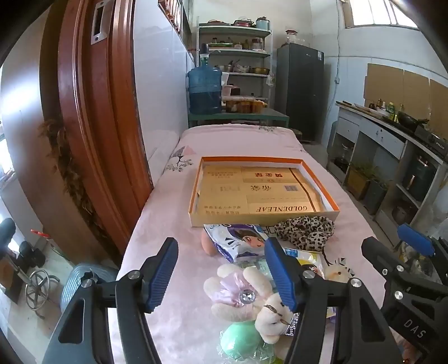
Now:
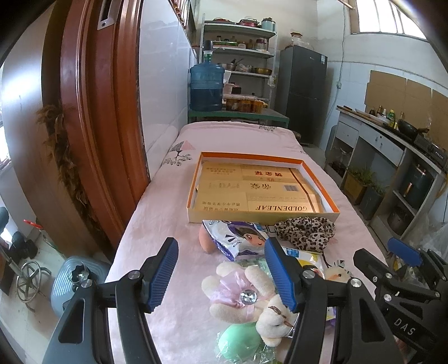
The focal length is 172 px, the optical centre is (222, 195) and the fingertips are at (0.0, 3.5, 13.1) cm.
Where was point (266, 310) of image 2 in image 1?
[263, 308]
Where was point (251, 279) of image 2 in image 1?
[249, 279]
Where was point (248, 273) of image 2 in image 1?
[246, 274]
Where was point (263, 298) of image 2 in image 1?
[261, 297]
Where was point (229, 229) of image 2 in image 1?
[229, 232]
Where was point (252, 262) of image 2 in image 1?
[252, 263]
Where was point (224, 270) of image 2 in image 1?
[224, 272]
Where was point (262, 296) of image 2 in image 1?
[260, 295]
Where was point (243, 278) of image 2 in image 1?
[241, 279]
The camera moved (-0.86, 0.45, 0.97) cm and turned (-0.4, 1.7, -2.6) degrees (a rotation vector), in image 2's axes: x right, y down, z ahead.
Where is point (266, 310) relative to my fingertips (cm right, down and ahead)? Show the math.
In image 1: (263, 308)
Lens distortion: significant, but it mostly cancels in the depth
Corrected for the turn = (263, 308) rotated by (0.4, -1.7, 2.6) degrees = (252, 307)
Parallax in x = 252 − 266 = -14 px
Pixels from centre = 252 − 222 = 30 px
Depth = (focal length × move right − pixels from centre × move ahead) ÷ parallax = (172 × (-0.86) − 30 × 0.97) ÷ (-14) = (-147.92 − 29.1) ÷ (-14) = -177.02 ÷ (-14) = 12.6 cm
Right of the camera ≈ 4.0 cm
Down from the camera ≈ 10.3 cm
Offset = (right, down, depth) − fingertips = (4.0, 10.3, 12.6) − (0.0, 3.5, 13.1) = (4.0, 6.8, -0.5) cm
Between the fingers? no
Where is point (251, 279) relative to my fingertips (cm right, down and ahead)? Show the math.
In image 1: (249, 279)
Lens distortion: small
Corrected for the turn = (249, 279) rotated by (0.4, -1.7, 2.6) degrees = (240, 278)
Parallax in x = 240 − 251 = -11 px
Pixels from centre = 240 − 222 = 18 px
Depth = (focal length × move right − pixels from centre × move ahead) ÷ parallax = (172 × (-0.86) − 18 × 0.97) ÷ (-11) = (-147.92 − 17.46) ÷ (-11) = -165.38 ÷ (-11) = 15.0 cm
Right of the camera ≈ 2.8 cm
Down from the camera ≈ 8.0 cm
Offset = (right, down, depth) − fingertips = (2.8, 8.0, 15.0) − (0.0, 3.5, 13.1) = (2.8, 4.5, 1.9) cm
Between the fingers? no
